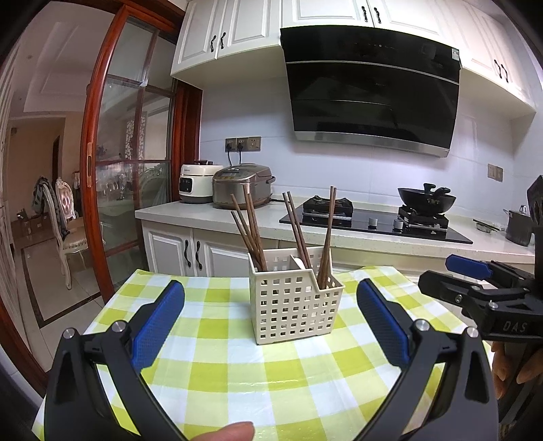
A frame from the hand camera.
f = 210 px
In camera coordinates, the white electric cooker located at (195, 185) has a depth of 1.093 m.
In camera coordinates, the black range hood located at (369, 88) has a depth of 0.767 m.
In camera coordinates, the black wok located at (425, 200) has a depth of 0.680 m.
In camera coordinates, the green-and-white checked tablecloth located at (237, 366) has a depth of 0.266 m.
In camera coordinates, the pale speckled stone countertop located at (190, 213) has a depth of 0.903 m.
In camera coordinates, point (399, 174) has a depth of 1.024 m.
